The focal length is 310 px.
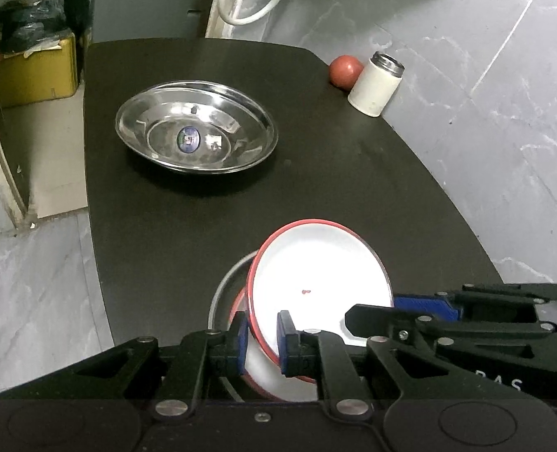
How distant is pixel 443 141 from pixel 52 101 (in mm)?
1882

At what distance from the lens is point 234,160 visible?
30.2 centimetres

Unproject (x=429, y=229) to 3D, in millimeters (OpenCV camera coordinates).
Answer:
(201, 2, 374)

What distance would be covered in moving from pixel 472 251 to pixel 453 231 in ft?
0.141

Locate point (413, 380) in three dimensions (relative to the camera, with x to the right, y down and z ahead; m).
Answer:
(0.035, 0.038, 0.065)

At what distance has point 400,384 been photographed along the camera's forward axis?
6.4cm

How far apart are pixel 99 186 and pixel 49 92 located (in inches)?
65.58

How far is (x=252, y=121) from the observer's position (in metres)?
0.339

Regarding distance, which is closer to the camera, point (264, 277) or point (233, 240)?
point (264, 277)

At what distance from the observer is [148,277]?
220 millimetres

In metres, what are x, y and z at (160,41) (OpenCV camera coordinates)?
(-0.212, -0.348, 0.467)

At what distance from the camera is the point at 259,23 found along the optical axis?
2.483 ft

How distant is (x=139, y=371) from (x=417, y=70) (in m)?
0.557

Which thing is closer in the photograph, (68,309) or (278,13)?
(278,13)

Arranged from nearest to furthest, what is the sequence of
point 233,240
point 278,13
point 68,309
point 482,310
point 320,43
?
point 482,310 → point 233,240 → point 320,43 → point 278,13 → point 68,309

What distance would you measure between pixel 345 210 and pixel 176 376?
0.294 metres

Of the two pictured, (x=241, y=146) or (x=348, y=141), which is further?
(x=348, y=141)

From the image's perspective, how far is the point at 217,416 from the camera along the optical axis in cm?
5.4

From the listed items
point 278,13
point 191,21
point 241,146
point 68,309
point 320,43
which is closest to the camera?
point 241,146

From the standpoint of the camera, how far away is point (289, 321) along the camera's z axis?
0.130 meters

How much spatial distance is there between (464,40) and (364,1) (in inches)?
9.20

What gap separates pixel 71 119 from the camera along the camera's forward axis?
1.275 meters

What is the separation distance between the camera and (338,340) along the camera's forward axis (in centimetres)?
9.6
